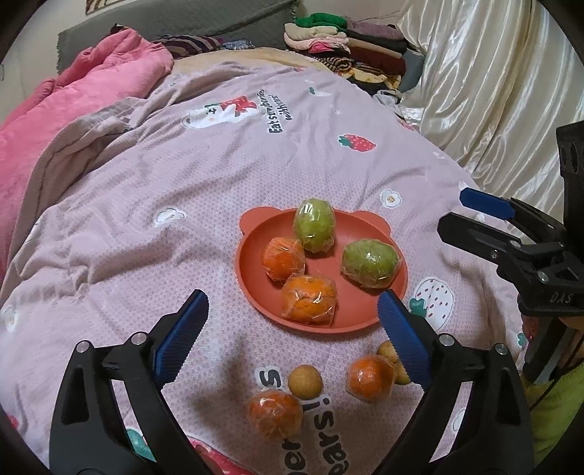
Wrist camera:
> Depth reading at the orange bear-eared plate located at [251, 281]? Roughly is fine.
180 millimeters.
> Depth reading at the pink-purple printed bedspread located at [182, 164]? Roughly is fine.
252 millimeters.
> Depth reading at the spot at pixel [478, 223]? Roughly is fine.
91 millimeters.
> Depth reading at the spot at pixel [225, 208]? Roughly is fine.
229 millimeters.
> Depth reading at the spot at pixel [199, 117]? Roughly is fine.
346 millimeters.
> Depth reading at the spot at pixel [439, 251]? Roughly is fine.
241 millimeters.
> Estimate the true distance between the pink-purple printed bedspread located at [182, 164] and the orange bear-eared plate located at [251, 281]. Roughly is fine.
181 millimeters.
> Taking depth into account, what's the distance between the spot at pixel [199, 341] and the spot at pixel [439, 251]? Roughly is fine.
280 millimeters.
